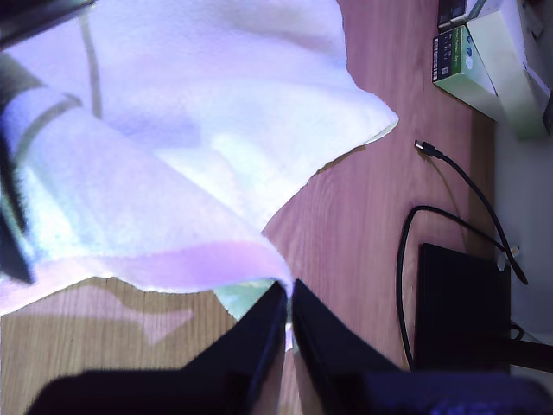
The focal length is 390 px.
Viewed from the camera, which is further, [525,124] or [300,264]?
[525,124]

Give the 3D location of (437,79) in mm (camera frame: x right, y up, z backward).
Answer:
(150, 125, -380)

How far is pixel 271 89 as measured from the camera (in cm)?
22.3

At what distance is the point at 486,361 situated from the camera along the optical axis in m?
0.393

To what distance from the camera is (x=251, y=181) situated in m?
0.213

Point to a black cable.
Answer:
[400,260]

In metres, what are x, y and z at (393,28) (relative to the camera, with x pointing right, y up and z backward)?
(0.099, 0.160, -0.349)

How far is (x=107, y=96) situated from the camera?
6.88 inches

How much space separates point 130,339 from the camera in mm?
188

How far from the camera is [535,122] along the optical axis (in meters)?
0.406

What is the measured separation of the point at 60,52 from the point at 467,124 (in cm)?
39.3

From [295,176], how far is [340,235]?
0.074 meters

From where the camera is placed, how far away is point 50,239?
149 mm

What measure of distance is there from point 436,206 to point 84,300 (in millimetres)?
310

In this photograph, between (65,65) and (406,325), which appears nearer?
(65,65)

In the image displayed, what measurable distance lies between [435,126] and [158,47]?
28.4cm

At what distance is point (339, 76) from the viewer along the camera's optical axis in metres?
0.266

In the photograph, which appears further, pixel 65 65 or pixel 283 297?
pixel 65 65

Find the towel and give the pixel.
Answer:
(200, 130)
